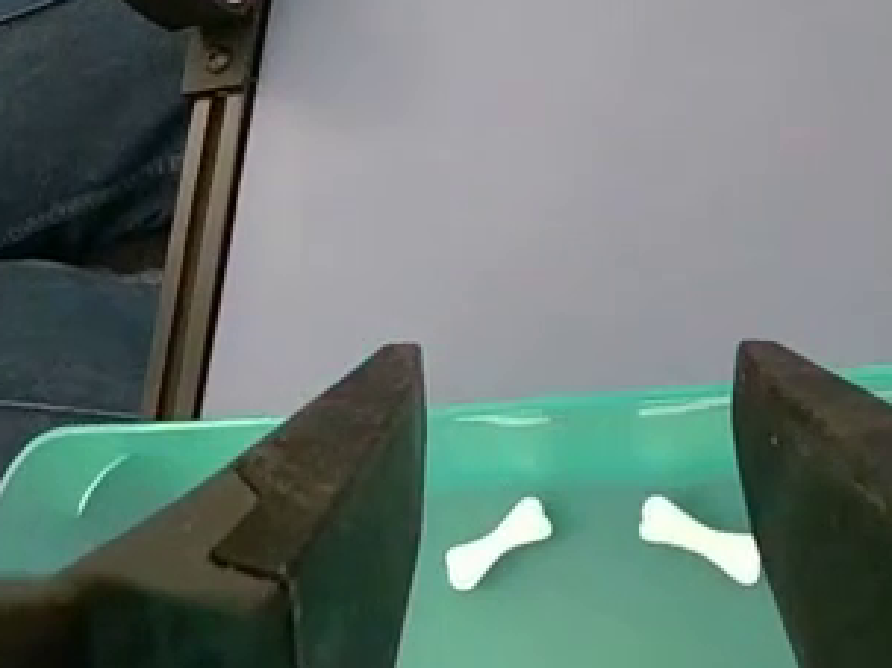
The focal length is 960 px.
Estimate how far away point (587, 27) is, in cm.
24.5
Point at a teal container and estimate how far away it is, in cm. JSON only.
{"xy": [566, 663], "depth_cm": 19.8}
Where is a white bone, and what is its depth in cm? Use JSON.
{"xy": [519, 528], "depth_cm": 21.0}
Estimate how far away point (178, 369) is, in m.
0.266
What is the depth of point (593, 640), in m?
0.197
